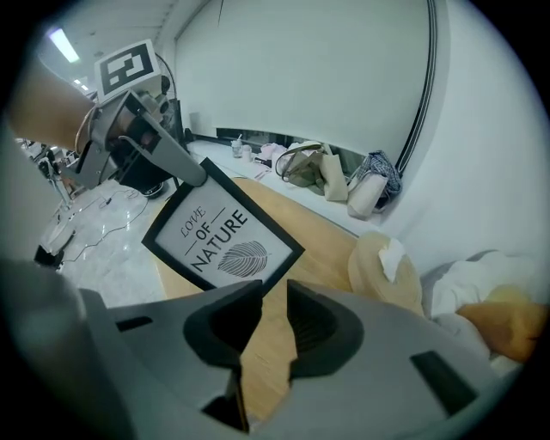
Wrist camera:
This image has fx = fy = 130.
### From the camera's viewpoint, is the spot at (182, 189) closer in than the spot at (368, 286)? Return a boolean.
True

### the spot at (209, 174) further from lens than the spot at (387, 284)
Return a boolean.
False

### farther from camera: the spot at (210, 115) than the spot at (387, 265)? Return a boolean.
True

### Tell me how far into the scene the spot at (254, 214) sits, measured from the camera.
Around 17.9 cm

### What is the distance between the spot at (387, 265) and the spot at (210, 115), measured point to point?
Around 186.8 cm

